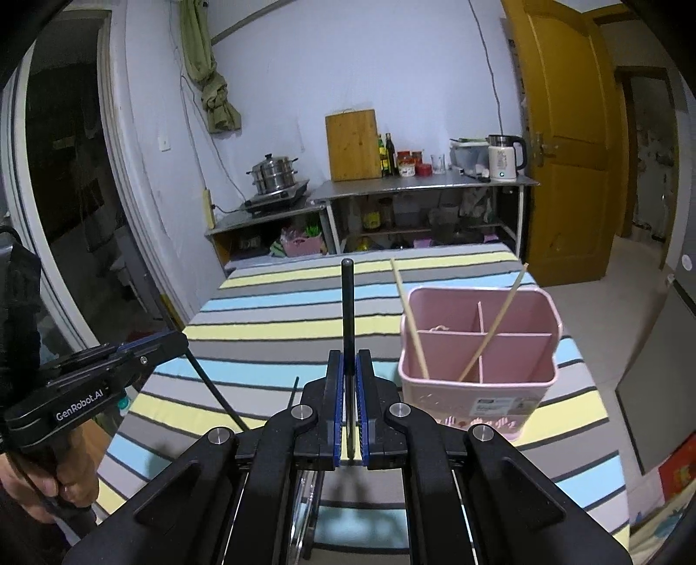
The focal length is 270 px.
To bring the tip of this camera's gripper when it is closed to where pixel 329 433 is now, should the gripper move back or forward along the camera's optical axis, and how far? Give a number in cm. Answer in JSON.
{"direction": "back", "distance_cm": 6.1}

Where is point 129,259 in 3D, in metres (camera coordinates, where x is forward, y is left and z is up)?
(1.535, 1.644, 0.244)

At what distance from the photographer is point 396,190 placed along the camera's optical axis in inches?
46.30

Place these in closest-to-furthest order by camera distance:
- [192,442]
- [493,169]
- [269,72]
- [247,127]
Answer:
[192,442] → [493,169] → [269,72] → [247,127]

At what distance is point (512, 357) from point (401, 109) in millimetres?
1603

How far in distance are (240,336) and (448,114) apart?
1.627 m

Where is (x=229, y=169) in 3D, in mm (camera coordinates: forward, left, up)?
(1622, 822, 862)

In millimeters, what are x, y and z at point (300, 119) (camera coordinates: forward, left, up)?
(1424, 283, 1091)

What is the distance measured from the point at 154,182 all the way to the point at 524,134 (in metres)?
2.167

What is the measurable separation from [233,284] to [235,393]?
15.05 inches

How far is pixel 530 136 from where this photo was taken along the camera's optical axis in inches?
38.32

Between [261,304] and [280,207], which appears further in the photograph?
[280,207]

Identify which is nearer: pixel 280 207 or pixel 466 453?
pixel 466 453

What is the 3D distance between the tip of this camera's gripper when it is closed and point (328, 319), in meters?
0.350

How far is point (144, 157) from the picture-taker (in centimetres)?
89.6

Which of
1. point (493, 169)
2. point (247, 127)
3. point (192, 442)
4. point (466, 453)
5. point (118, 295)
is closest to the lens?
point (466, 453)

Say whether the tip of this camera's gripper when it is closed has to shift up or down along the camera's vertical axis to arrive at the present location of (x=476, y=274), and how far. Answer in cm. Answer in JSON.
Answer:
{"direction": "up", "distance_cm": 7.2}

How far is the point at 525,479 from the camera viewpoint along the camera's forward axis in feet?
0.139

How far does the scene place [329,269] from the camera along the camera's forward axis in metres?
0.641

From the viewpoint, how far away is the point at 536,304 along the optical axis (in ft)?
0.730

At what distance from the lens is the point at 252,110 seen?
139.8 centimetres

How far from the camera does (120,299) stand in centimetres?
241.5

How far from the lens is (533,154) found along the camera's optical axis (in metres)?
1.007

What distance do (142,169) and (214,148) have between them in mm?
637

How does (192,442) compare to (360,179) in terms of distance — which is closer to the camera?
(192,442)

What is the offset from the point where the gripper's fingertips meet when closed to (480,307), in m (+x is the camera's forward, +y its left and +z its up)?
(0.114, -0.133, 0.021)

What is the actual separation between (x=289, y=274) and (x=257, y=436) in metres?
0.613
